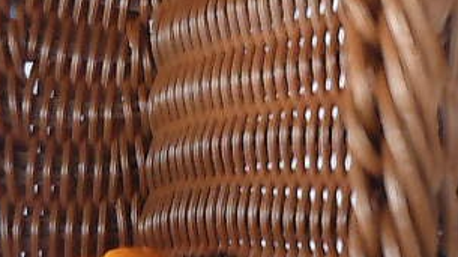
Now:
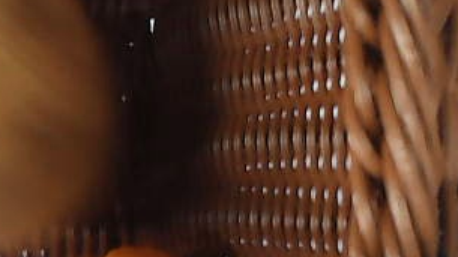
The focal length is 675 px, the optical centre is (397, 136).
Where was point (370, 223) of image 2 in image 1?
moved
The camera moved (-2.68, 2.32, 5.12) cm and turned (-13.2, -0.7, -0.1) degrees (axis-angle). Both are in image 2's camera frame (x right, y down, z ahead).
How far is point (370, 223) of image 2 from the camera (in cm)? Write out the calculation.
Match in image 1: it moved, so can't triangulate
Estimated depth ~ 10.7 cm
